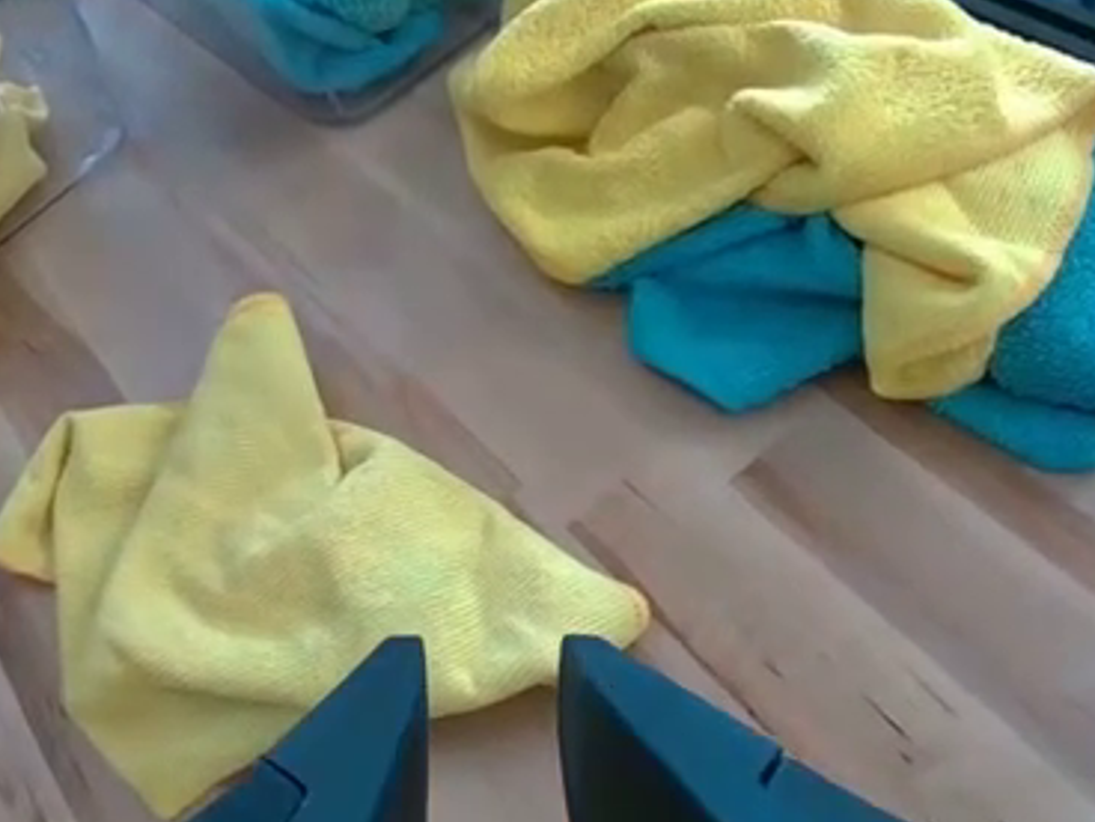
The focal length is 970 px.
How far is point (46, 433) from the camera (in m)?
0.382
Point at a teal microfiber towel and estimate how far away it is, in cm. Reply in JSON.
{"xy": [340, 28], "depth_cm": 41.1}
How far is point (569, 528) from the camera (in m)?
0.304
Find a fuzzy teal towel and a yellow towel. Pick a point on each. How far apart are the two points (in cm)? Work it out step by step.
Fuzzy teal towel: at (742, 290), depth: about 31.1 cm
Yellow towel: at (670, 93), depth: about 33.0 cm
Offset across the image: about 7.4 cm
Depth offset = 33.0 - 31.1 = 1.9 cm
Total distance = sqrt(offset across the image^2 + depth offset^2) = sqrt(7.4^2 + 1.9^2) = 7.6 cm
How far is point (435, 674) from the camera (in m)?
0.265
